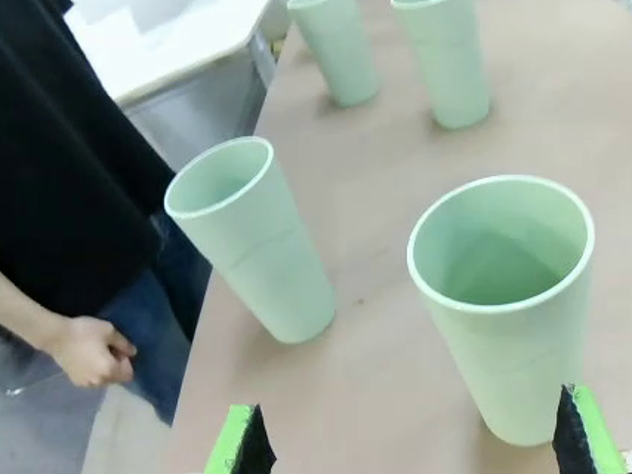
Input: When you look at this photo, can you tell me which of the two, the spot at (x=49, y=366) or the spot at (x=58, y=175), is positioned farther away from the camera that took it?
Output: spot at (x=49, y=366)
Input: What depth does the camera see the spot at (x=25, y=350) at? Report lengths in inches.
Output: 93.2
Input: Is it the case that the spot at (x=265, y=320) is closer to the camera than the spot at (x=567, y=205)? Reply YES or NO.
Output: NO.
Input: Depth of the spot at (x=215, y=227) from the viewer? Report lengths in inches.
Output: 14.1
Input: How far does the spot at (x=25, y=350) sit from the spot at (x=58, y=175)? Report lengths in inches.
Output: 85.7
